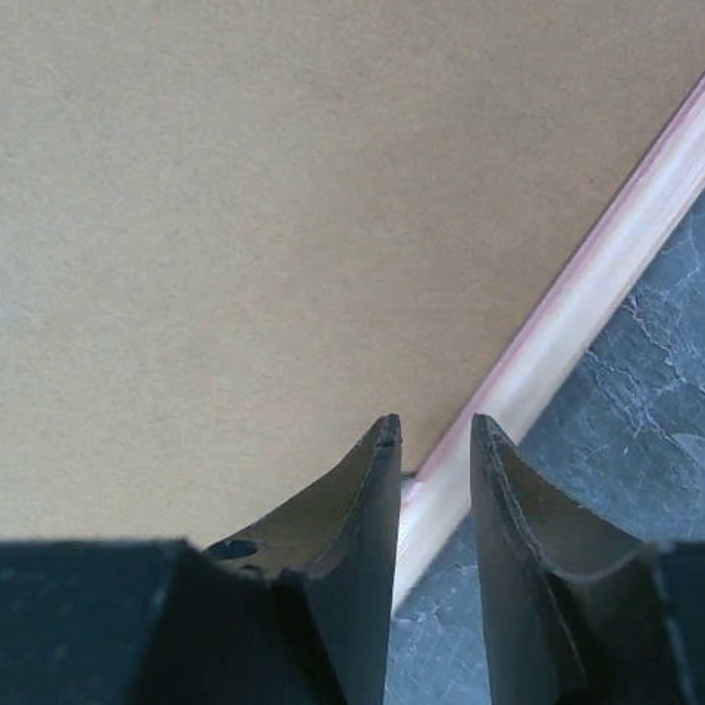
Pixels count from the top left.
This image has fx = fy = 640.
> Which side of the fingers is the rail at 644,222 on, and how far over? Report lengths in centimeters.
5.8 cm right, roughly.
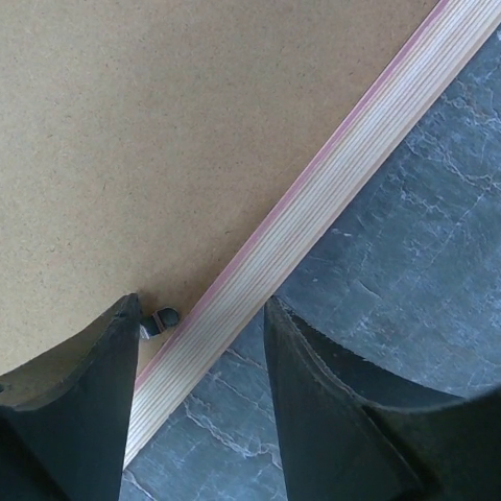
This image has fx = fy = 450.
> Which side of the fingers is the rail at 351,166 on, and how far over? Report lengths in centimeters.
4.9 cm right, roughly.
